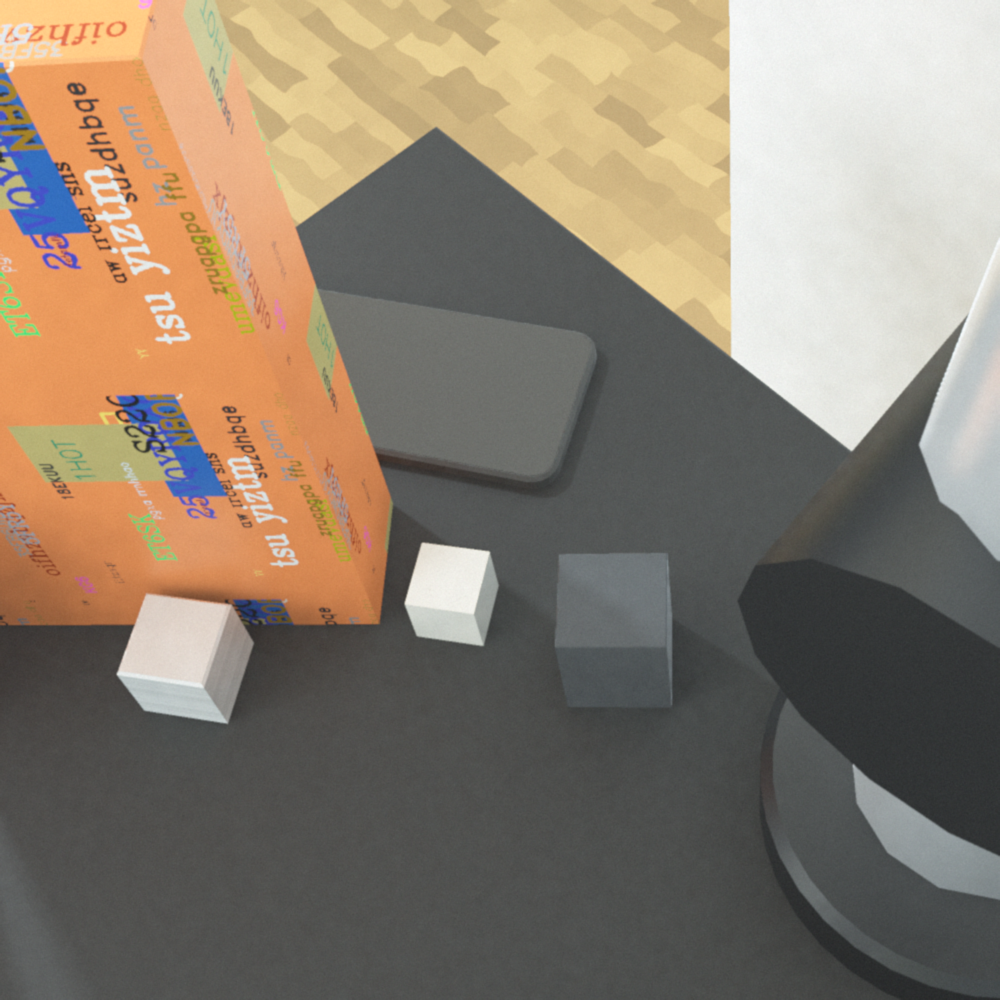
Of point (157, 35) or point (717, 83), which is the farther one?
point (717, 83)

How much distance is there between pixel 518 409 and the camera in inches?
25.24

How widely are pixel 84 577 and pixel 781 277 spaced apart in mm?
557

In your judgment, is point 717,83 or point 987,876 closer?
point 987,876

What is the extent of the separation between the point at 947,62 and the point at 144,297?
0.464 meters

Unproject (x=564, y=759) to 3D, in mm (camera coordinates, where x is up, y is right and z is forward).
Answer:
(-93, 23, 569)

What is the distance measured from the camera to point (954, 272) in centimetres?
85.3

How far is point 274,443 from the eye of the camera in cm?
50.1

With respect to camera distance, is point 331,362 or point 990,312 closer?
point 990,312

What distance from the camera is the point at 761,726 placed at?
566 mm

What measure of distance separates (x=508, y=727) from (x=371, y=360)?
6.88 inches

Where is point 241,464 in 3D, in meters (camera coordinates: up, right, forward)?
(0.011, -0.084, 0.513)

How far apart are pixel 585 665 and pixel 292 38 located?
5.508 ft

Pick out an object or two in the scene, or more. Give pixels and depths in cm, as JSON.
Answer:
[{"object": "block", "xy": [614, 630], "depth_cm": 53.7}, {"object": "phone", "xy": [462, 387], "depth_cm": 65.0}]

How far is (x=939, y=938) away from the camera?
48.5 cm

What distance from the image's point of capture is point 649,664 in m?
0.544

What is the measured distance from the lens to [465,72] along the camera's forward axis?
1.990 m

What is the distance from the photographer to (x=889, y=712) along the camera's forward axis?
1.241ft
